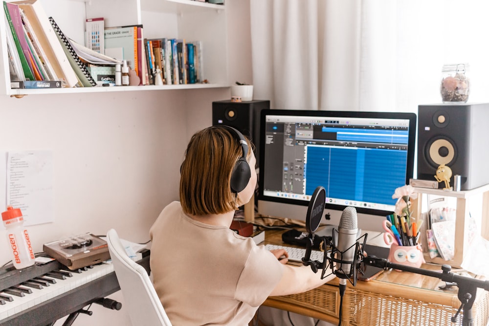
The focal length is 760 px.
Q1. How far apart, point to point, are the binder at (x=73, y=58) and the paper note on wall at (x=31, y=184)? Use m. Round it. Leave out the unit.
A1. 0.54

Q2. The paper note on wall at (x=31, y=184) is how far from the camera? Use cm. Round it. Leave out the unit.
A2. 299

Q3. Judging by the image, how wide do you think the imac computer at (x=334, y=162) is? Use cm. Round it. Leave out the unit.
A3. 60

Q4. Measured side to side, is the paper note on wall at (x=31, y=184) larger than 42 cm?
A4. No

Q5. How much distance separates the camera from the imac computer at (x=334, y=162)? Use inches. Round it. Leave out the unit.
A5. 119

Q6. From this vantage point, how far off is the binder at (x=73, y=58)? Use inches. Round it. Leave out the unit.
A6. 112

